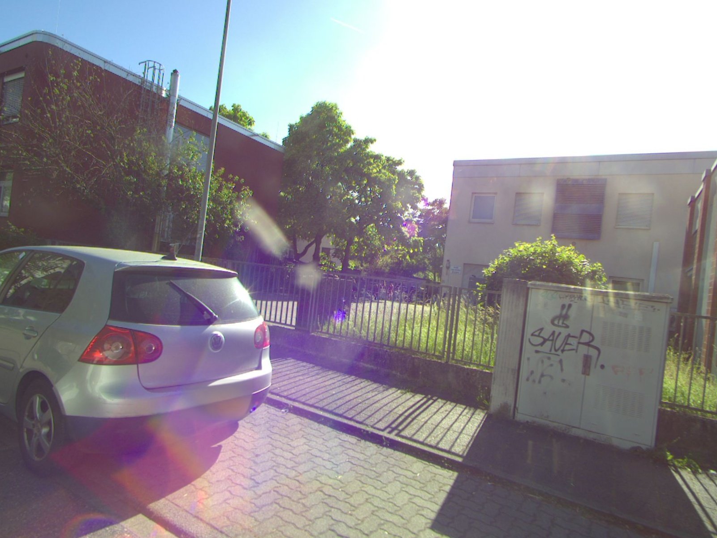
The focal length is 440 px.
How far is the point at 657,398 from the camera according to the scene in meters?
4.40

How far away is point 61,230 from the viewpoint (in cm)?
1791

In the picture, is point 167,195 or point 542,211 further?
point 542,211

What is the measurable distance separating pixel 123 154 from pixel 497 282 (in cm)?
1607

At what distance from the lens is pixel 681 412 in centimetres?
490

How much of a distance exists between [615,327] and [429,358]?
259cm

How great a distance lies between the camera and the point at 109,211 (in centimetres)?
1618

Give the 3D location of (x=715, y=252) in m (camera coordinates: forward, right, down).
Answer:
(8.81, 7.14, -0.32)

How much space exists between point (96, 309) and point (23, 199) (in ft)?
59.2

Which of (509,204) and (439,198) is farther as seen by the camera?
(439,198)

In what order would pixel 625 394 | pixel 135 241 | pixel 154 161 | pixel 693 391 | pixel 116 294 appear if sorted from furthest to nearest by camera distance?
pixel 135 241 → pixel 154 161 → pixel 693 391 → pixel 625 394 → pixel 116 294

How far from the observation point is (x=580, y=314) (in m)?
4.83

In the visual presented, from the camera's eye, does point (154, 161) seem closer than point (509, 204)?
Yes

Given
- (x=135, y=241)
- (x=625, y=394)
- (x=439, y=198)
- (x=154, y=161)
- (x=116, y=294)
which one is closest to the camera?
(x=116, y=294)

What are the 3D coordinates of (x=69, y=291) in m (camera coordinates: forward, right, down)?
(3.01, -1.97, 0.15)

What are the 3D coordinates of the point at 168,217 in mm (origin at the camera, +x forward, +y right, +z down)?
(22159, -9458, -2482)

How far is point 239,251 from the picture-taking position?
2182 cm

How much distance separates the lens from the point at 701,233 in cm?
1048

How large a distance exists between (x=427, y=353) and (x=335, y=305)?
8.24ft

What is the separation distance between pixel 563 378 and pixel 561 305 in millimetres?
772

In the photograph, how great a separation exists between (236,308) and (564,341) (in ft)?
11.7

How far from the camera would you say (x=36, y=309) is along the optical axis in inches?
125

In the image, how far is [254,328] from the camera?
11.5 feet
